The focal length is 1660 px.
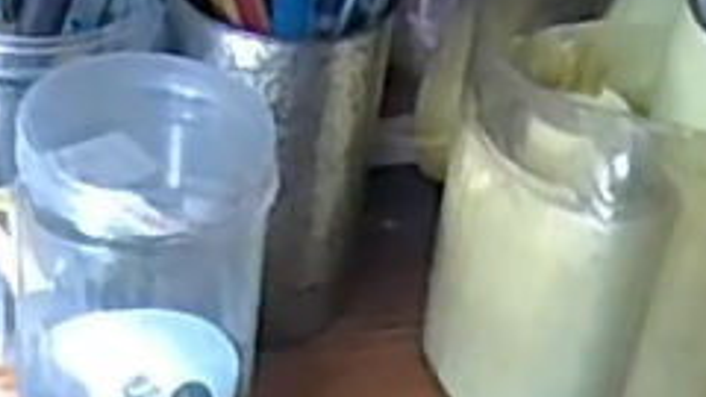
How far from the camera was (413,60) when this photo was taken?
0.570 metres

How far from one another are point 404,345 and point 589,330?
79 mm

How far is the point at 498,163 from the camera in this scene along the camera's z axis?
472mm

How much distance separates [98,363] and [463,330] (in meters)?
0.111

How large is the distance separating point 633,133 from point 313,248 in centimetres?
10.9

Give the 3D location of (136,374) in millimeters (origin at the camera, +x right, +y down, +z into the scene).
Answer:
(-65, 53, 494)

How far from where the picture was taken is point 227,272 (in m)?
0.453

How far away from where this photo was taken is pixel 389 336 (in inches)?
21.65

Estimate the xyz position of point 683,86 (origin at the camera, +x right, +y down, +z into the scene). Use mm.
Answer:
(92, -31, 473)

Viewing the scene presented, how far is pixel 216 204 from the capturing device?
1.289 ft

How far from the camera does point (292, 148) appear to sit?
488 millimetres

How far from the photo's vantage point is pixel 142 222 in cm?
38.7

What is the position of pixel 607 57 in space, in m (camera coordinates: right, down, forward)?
(0.078, -0.043, 0.517)

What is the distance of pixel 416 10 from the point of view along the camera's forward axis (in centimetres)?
56.5

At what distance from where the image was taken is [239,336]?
1.513 feet

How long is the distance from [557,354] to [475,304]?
0.028 m
